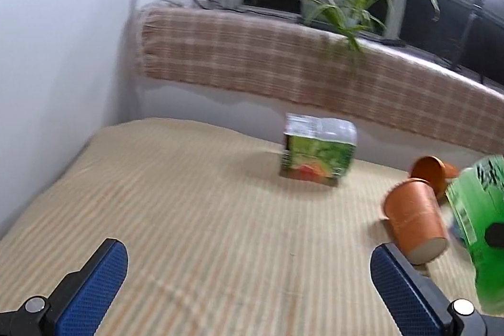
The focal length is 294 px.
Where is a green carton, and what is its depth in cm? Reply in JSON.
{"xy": [317, 157], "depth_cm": 38.7}
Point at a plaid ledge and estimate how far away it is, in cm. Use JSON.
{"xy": [341, 73], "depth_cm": 47.7}
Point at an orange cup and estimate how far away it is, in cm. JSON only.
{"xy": [414, 224], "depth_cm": 28.0}
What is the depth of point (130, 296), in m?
0.210
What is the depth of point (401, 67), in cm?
44.7
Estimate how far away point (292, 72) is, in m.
0.491
